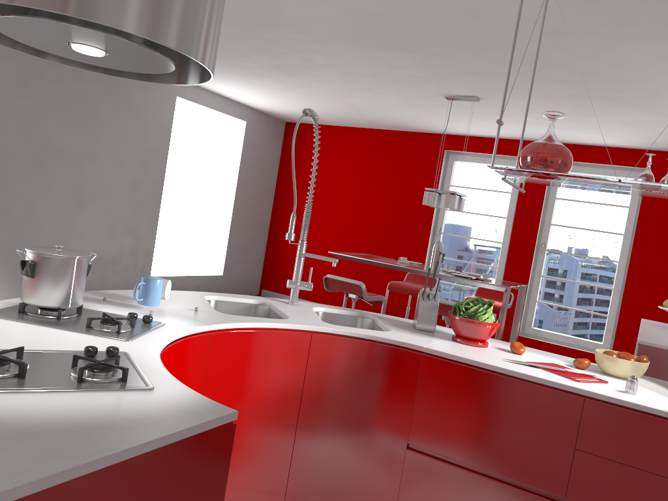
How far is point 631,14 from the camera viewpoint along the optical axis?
2962mm

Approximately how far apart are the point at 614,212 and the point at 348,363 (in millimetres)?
5253

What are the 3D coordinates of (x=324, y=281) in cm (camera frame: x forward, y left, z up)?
(482, 8, -26)

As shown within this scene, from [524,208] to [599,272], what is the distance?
43.4 inches

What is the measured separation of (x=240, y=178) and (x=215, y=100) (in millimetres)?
1131

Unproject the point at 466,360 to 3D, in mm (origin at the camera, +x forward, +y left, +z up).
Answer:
(2213, -508, -420)

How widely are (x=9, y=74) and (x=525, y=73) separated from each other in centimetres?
425

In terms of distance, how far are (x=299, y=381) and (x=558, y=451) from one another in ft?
3.27

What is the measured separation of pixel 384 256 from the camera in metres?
7.72

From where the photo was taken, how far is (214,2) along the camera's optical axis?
4.74 feet

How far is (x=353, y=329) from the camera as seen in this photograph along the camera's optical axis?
2421 mm

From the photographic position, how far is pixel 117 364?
1.39 meters

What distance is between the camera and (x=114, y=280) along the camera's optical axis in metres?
6.30

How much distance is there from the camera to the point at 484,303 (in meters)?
2.55

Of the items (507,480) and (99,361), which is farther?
(507,480)

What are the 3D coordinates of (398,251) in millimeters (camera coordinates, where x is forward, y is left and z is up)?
(7624, -855, -13)

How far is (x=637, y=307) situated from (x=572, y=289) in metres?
0.70

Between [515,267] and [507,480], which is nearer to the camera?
[507,480]

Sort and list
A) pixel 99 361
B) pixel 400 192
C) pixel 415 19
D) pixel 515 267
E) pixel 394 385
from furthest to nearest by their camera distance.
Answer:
pixel 400 192 > pixel 515 267 > pixel 415 19 > pixel 394 385 > pixel 99 361

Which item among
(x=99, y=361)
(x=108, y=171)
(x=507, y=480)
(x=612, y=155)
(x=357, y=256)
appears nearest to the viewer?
(x=99, y=361)

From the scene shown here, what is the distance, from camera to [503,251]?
23.2 feet

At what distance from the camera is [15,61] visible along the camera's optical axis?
196 inches

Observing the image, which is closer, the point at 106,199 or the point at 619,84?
the point at 619,84
